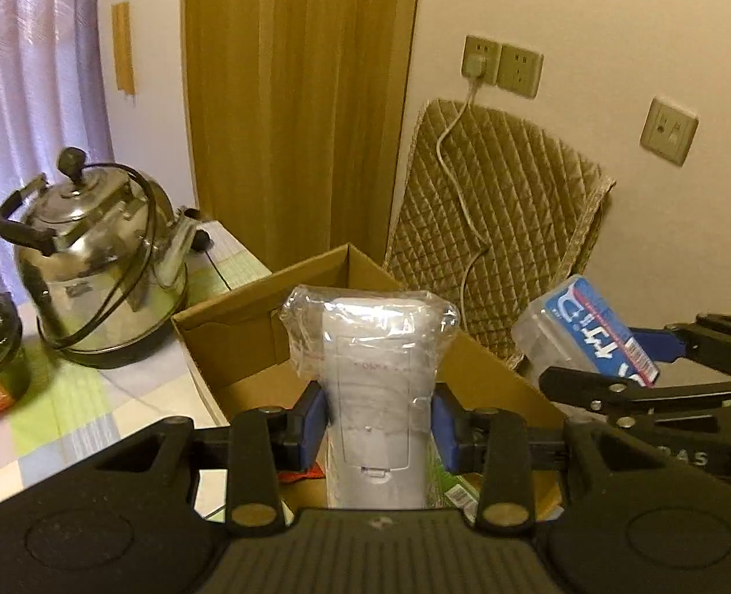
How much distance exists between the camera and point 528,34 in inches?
24.70

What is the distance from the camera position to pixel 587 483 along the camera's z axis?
67 millimetres

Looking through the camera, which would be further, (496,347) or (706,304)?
(496,347)

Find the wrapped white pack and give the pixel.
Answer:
(369,380)

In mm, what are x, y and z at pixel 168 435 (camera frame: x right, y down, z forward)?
(-45, 31, 86)

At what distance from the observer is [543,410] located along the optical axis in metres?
0.331

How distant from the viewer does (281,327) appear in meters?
0.470

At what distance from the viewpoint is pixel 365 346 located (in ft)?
0.449

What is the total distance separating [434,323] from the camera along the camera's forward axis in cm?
13.6

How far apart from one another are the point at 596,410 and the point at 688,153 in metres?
0.603

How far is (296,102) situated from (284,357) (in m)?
0.476

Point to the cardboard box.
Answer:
(251,346)

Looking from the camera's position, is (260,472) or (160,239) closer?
(260,472)

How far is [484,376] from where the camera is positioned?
1.244 ft

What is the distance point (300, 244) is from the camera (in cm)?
93.8

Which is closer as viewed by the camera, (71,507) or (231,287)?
(71,507)

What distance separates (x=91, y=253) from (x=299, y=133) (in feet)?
1.605

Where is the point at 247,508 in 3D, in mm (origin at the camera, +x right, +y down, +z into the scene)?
(-20, 35, 63)

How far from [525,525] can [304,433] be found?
0.064m
